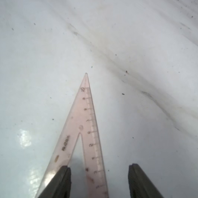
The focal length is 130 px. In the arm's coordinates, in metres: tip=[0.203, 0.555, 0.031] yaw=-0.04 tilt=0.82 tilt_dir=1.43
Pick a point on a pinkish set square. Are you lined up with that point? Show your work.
Pinkish set square: at (86, 114)
Going straight down, the gripper lands at: (98, 169)
Error right in the image ≈ -0.012 m
Error up in the image ≈ 0.043 m
Image right, in the arm's axes = (cos(yaw), sin(yaw)) = (cos(-0.04), sin(-0.04)) = (0.999, -0.040)
Image up, in the arm's axes = (-sin(yaw), cos(yaw)) = (0.040, 0.999)
Move = error right × image right + error up × image up = -0.012 × (0.999, -0.040) + 0.043 × (0.040, 0.999) = (-0.010, 0.043) m
Goal = tip + move = (0.203, 0.555) + (-0.010, 0.043) = (0.193, 0.598) m
Distance to move = √((-0.010)² + 0.043²) = 0.044 m
Lined up (within 0.02 m)? 0.044 ≥ 0.02, so no
